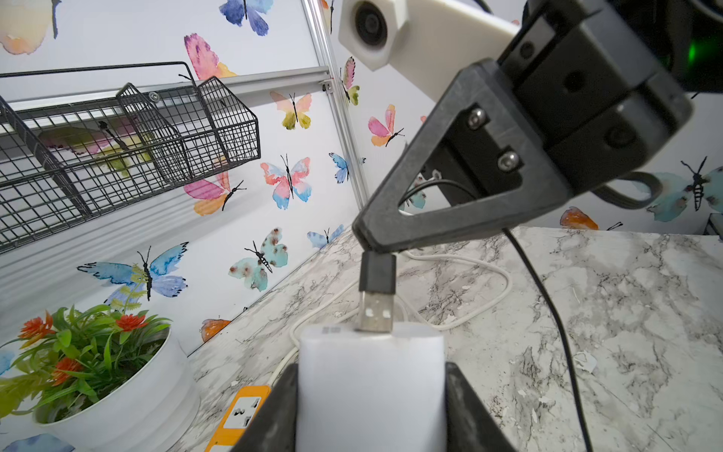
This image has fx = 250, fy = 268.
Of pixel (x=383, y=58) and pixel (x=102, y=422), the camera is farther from pixel (x=102, y=422).
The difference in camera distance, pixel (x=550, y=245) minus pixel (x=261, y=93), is -4 inches.
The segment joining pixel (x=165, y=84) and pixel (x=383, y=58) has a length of 19 inches.
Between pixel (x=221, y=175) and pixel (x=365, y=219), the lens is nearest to pixel (x=365, y=219).
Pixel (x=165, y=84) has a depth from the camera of 17 inches.
